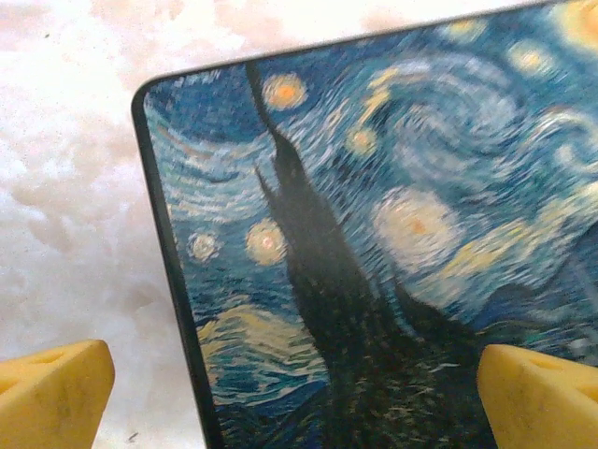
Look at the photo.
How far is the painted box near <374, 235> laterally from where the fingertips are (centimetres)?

right by 2.7

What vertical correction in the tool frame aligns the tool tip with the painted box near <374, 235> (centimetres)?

up by 1.3

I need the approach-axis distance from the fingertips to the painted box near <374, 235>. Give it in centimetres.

4.6

